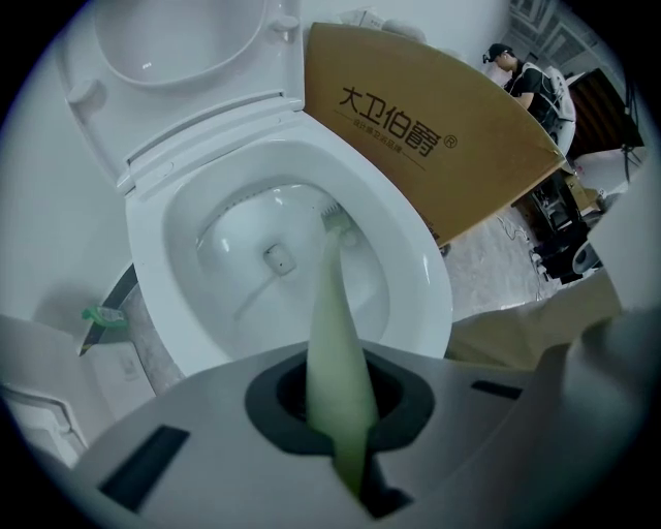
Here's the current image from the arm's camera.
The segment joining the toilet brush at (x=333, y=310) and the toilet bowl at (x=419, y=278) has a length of 11.8 cm.
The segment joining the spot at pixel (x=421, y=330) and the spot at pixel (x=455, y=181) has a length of 40.1 cm.
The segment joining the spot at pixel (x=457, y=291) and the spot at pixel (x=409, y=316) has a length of 71.2 cm.
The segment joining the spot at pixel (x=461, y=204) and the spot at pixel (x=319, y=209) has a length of 38.3 cm.
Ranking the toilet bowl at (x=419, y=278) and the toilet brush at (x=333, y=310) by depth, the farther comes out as the toilet bowl.
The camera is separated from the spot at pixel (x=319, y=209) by 32.5 cm.
